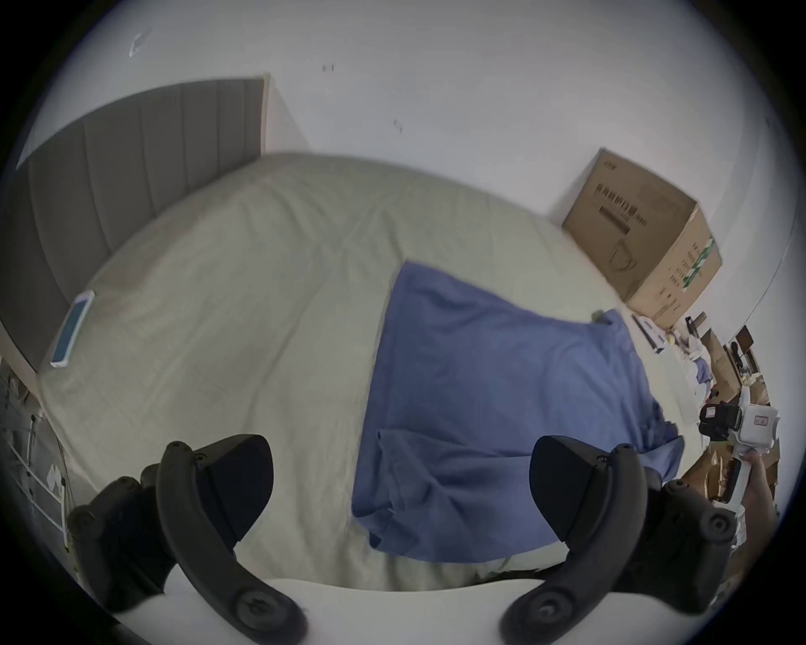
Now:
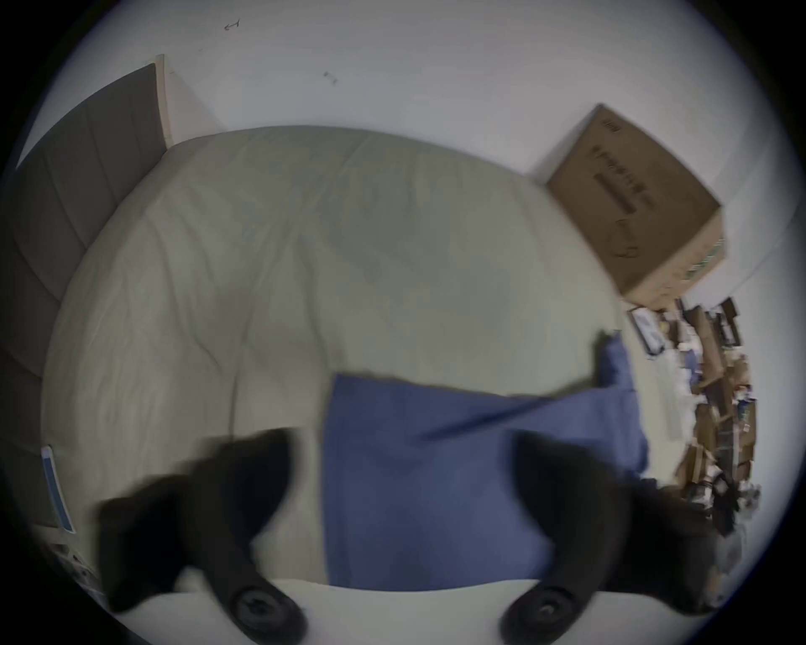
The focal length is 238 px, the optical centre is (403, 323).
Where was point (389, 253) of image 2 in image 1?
[443, 227]
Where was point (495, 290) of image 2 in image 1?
[513, 259]
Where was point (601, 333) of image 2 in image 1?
[601, 311]
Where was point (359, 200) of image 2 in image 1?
[422, 203]
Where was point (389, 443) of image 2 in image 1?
[444, 294]
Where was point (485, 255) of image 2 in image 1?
[506, 243]
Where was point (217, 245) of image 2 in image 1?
[329, 202]
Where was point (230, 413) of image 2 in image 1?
[333, 266]
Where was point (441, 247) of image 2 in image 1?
[475, 232]
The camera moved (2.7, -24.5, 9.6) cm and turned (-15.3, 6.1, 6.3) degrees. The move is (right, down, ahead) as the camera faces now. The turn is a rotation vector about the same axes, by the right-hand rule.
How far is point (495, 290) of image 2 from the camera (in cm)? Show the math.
Match in image 1: (513, 259)
Lens distortion: too large to triangulate
Depth by eye ≈ 35.9 cm
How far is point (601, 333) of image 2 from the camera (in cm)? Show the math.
Match in image 1: (601, 311)
Lens distortion: too large to triangulate
Depth by eye ≈ 40.6 cm
